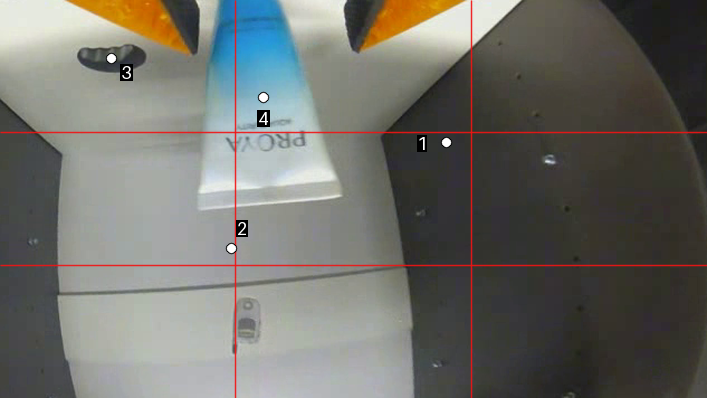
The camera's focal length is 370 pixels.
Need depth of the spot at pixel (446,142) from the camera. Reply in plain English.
Around 0.285 m.

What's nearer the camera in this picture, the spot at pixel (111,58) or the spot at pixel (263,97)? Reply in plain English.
The spot at pixel (263,97) is nearer the lens.

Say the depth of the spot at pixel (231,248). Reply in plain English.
Depth: 0.303 m.

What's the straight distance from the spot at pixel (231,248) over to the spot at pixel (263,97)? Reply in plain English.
0.220 m

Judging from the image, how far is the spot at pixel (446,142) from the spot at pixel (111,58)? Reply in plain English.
0.251 m

